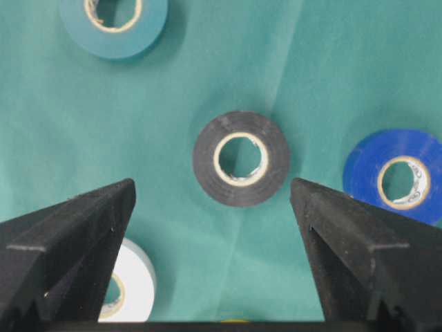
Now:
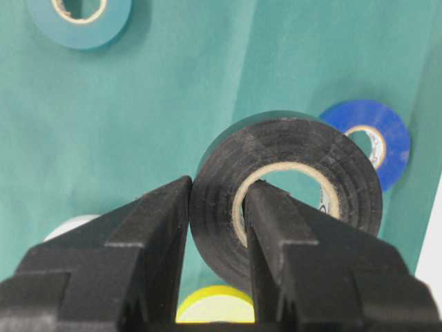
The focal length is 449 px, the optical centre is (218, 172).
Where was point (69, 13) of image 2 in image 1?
[101, 21]
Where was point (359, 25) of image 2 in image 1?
[406, 49]
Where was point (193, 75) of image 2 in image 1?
[226, 92]
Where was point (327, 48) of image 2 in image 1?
[370, 72]
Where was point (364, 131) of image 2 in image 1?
[406, 163]
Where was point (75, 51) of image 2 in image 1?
[105, 61]
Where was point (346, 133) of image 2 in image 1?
[387, 163]
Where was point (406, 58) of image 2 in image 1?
out of view
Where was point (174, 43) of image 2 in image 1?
[208, 58]
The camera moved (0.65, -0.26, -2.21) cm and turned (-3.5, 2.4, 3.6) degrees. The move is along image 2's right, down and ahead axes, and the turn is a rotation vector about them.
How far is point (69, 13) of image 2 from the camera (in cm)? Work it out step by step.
Same point in image 1: (101, 21)
Lens distortion: small
Without the rotation = (101, 21) rotated by (3.5, -2.4, -3.6) degrees = (67, -4)
Disparity in y = -4 - 13 = -17 px
Pixels from centre = -4 - 172 = -176 px
Depth = (focal length · move down - pixels from centre · move ahead) / disparity = (449 · (-0.26) - (-176) · (-2.21)) / (-17) = (-116.74 - 388.96) / (-17) = -505.7 / (-17) = 29.7 cm
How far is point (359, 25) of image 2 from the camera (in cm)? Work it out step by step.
Same point in image 1: (406, 49)
Lens distortion: small
Without the rotation = (406, 49) rotated by (3.5, -2.4, -3.6) degrees = (379, 10)
Disparity in x = 379 - 359 = 20 px
Pixels from centre = 379 - 218 = 161 px
Depth = (focal length · move right - pixels from centre · move ahead) / disparity = (449 · 0.65 - 161 · (-2.21)) / 20 = (291.85 - (-355.81)) / 20 = 647.66 / 20 = 32.4 cm
